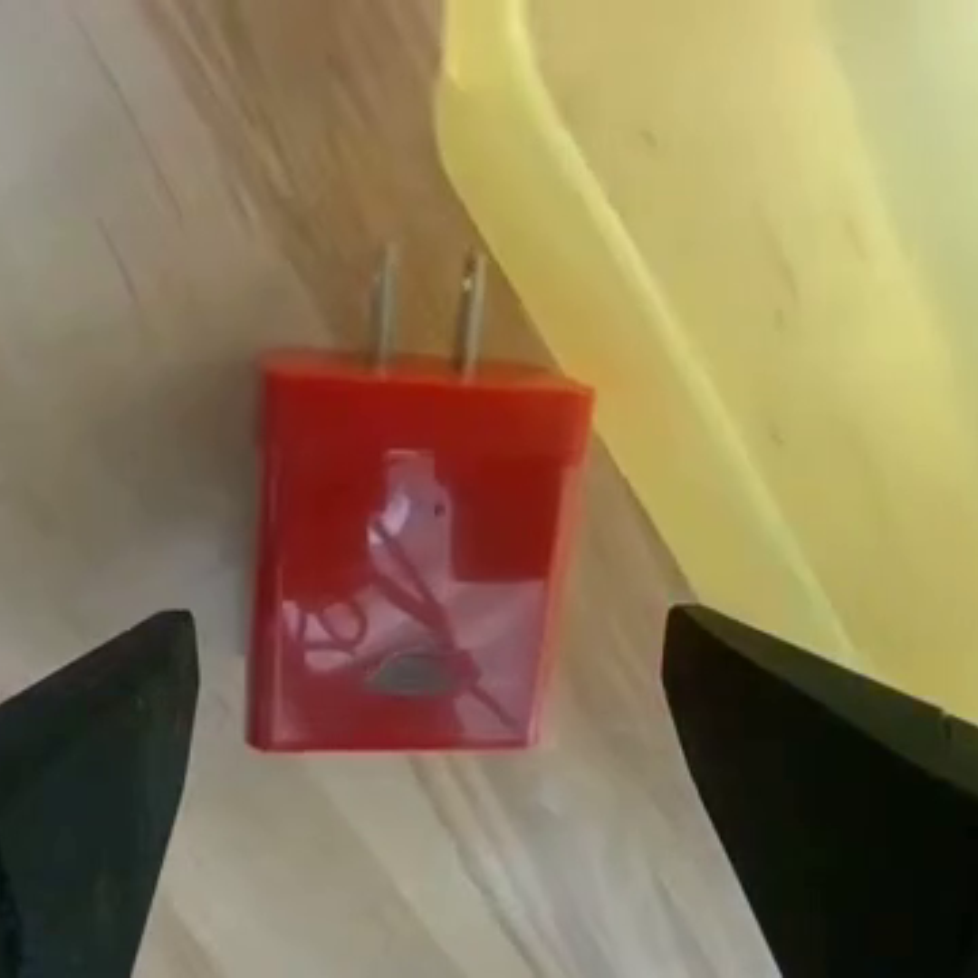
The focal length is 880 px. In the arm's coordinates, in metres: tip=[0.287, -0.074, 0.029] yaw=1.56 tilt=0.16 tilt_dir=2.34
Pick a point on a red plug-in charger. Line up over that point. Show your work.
Red plug-in charger: at (422, 446)
Going straight down, the gripper lands at: (427, 596)
Offset right in the picture: about -0.001 m
Offset up in the picture: about 0.021 m
Picture right, in the arm's axes = (cos(yaw), sin(yaw)) = (cos(1.56), sin(1.56)) = (0.011, 1.000)
Picture up, in the arm's axes = (-sin(yaw), cos(yaw)) = (-1.000, 0.011)
Move = offset right * picture right + offset up * picture up = -0.001 * (0.011, 1.000) + 0.021 * (-1.000, 0.011) = (-0.021, -0.001) m
Target = tip + move = (0.287, -0.074) + (-0.021, -0.001) = (0.266, -0.075) m
Distance to move = sqrt((-0.021)^2 + (-0.001)^2) = 0.021 m
Lined up to begin with (within 0.02 m)? 0.021 >= 0.02, so no
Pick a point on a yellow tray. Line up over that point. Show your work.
Yellow tray: at (846, 207)
Going straight down, the gripper lands at: (427, 596)
Offset right in the picture: about 0.076 m
Offset up in the picture: about 0.055 m
Picture right, in the arm's axes = (cos(yaw), sin(yaw)) = (cos(1.56), sin(1.56)) = (0.011, 1.000)
Picture up, in the arm's axes = (-sin(yaw), cos(yaw)) = (-1.000, 0.011)
Move = offset right * picture right + offset up * picture up = 0.076 * (0.011, 1.000) + 0.055 * (-1.000, 0.011) = (-0.054, 0.077) m
Target = tip + move = (0.287, -0.074) + (-0.054, 0.077) = (0.233, 0.003) m
Distance to move = sqrt((-0.054)^2 + 0.077^2) = 0.094 m
Lined up to begin with (within 0.02 m)? 0.094 >= 0.02, so no
